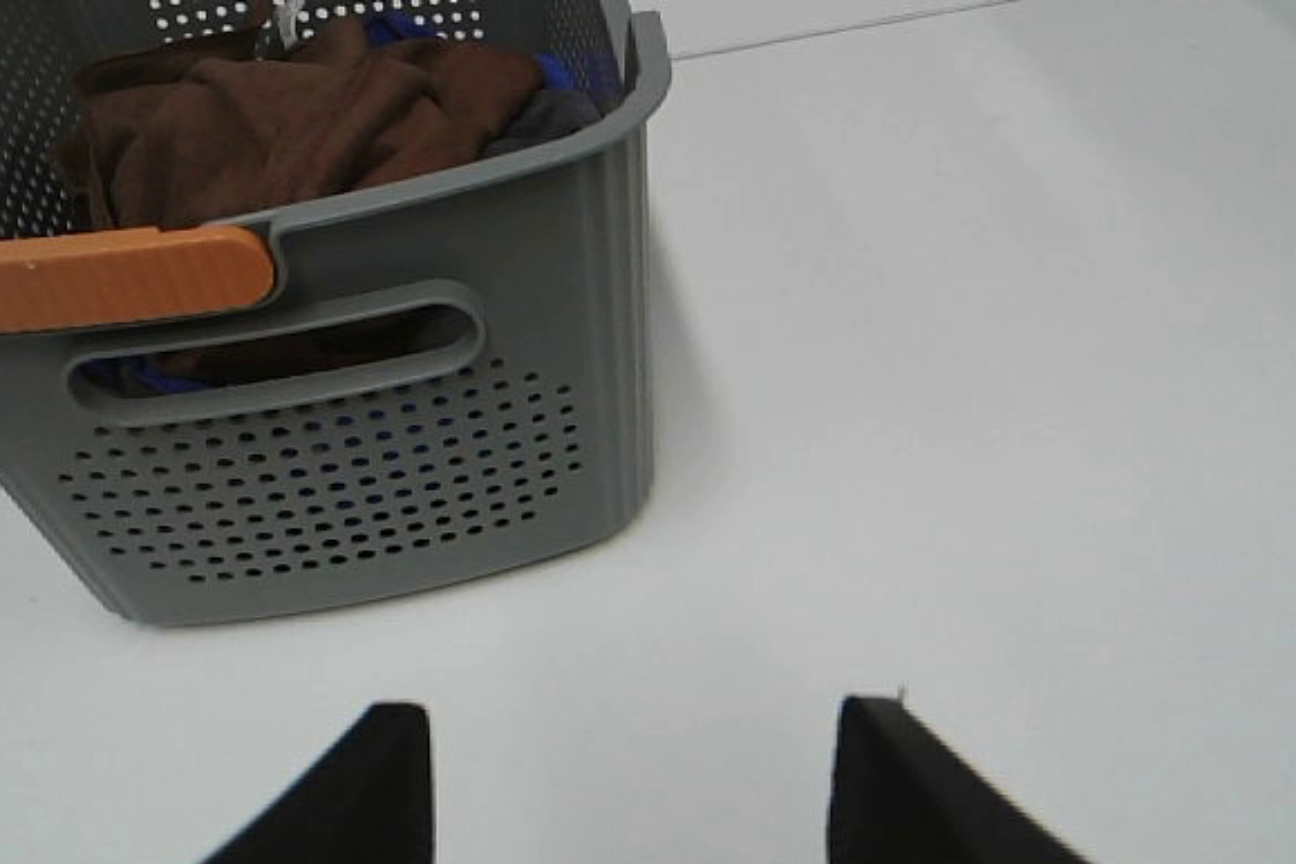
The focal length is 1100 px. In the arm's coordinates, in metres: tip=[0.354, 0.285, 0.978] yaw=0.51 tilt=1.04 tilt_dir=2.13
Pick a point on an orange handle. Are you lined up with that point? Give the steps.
Orange handle: at (97, 276)
Going straight down, the gripper lands: below the image
Gap right in the image: about -0.142 m
Gap up in the image: about 0.174 m
Image right, in the arm's axes = (cos(yaw), sin(yaw)) = (cos(0.51), sin(0.51)) = (0.873, 0.488)
Image up, in the arm's axes = (-sin(yaw), cos(yaw)) = (-0.488, 0.873)
Move = gap right * image right + gap up * image up = -0.142 * (0.873, 0.488) + 0.174 * (-0.488, 0.873) = (-0.209, 0.083) m
Goal = tip + move = (0.354, 0.285) + (-0.209, 0.083) = (0.145, 0.368) m
Length of the move = sqrt((-0.209)^2 + 0.083^2) = 0.225 m
Lined up (within 0.02 m)? 0.225 >= 0.02, so no
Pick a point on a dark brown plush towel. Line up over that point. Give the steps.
Dark brown plush towel: at (296, 110)
Going straight down, the gripper lands: below the image
Gap right in the image: about -0.134 m
Gap up in the image: about 0.326 m
Image right, in the arm's axes = (cos(yaw), sin(yaw)) = (cos(0.51), sin(0.51)) = (0.873, 0.488)
Image up, in the arm's axes = (-sin(yaw), cos(yaw)) = (-0.488, 0.873)
Move = gap right * image right + gap up * image up = -0.134 * (0.873, 0.488) + 0.326 * (-0.488, 0.873) = (-0.276, 0.219) m
Goal = tip + move = (0.354, 0.285) + (-0.276, 0.219) = (0.078, 0.504) m
Length of the move = sqrt((-0.276)^2 + 0.219^2) = 0.352 m
Lined up to begin with (within 0.02 m)? 0.352 >= 0.02, so no
